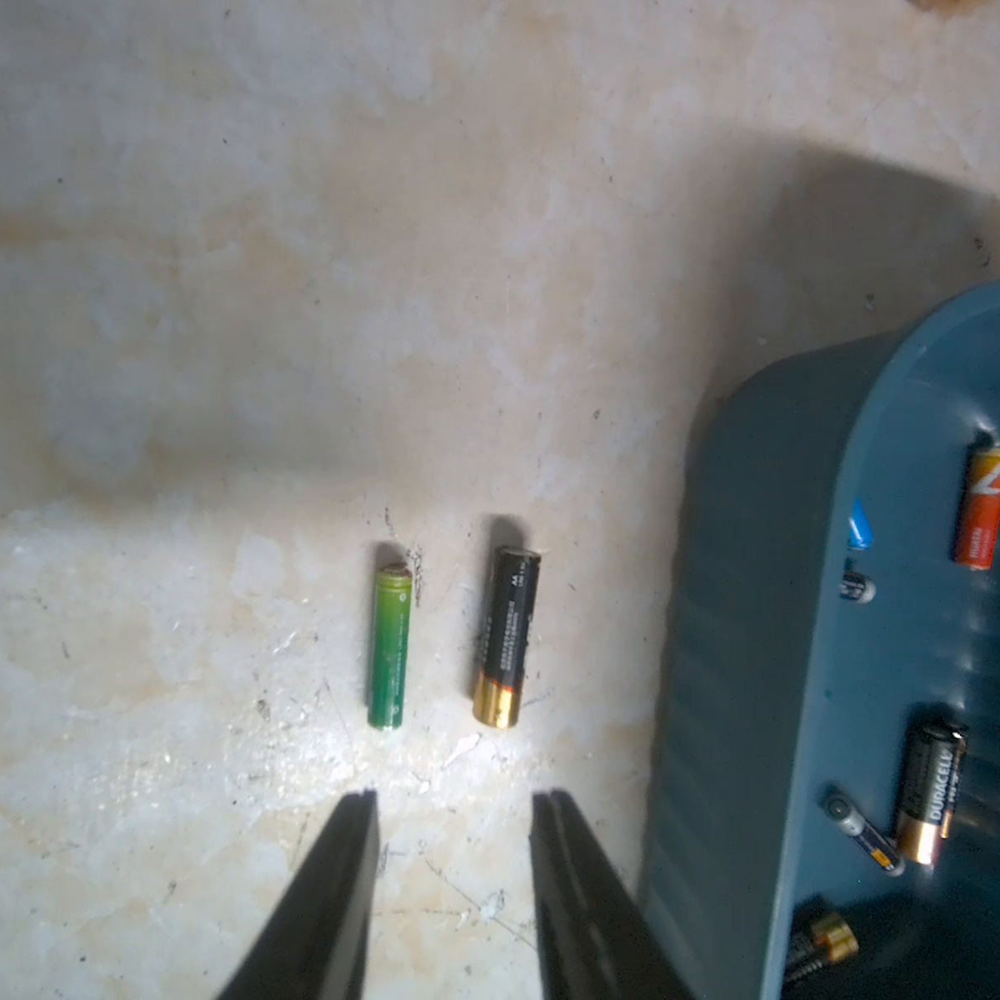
(1) What lateral offset do the fingertips have to make up to be aligned with the orange battery seen at (992, 460)? Measure in millimeters. Tell me briefly.
Solution: Maybe 193 millimeters right.
(2) Relative to my fingertips, how far to the side is the dark battery seen at (514, 581)? Measure in millimeters. Tell me briefly.
Solution: It's 13 millimeters right.
(3) Can you see if the green battery seen at (392, 595) is left of the fingertips?
Solution: Yes
(4) depth of the dark battery seen at (514, 581)
Measure in millimeters. Tell me briefly.
Solution: 159 millimeters.
